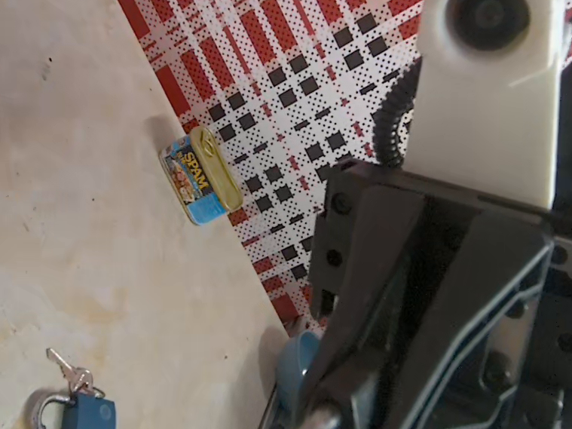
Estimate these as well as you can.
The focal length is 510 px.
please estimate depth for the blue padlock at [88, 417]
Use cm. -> Roughly 34.4 centimetres from the viewpoint.
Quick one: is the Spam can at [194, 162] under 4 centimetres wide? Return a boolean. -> false
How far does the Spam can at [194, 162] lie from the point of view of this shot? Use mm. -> That's 577 millimetres.
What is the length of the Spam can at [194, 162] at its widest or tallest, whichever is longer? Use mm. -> I'd say 93 millimetres.
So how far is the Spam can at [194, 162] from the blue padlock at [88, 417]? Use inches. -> roughly 11.4 inches
